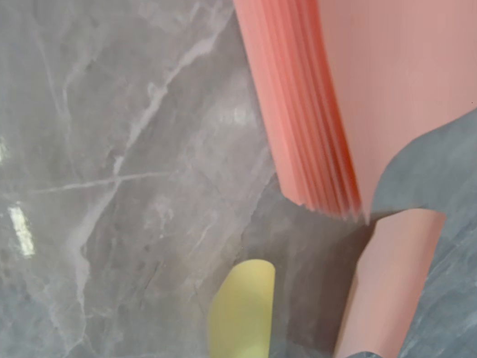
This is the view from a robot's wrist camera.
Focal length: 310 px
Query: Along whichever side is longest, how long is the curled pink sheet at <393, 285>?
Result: 7.3 cm
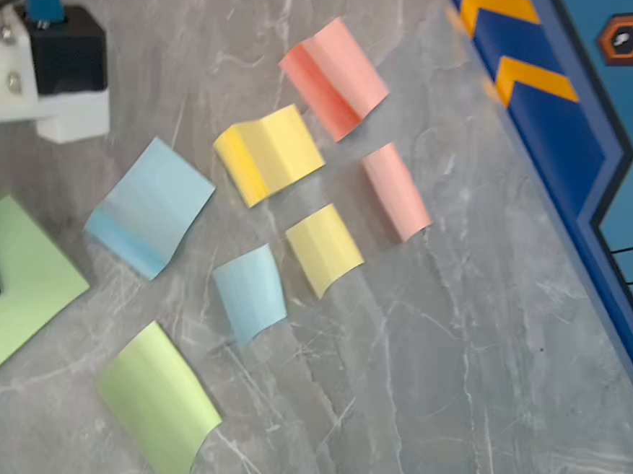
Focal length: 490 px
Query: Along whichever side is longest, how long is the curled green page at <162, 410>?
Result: 7.8 cm
